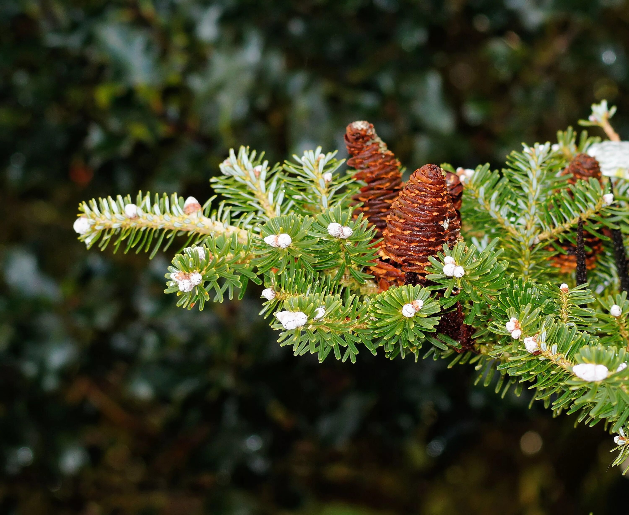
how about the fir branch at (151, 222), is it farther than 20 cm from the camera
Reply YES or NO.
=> YES
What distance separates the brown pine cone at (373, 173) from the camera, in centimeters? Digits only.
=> 37.7
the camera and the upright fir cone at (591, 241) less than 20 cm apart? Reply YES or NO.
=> NO
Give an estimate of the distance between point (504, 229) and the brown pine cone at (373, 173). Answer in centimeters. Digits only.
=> 7.4
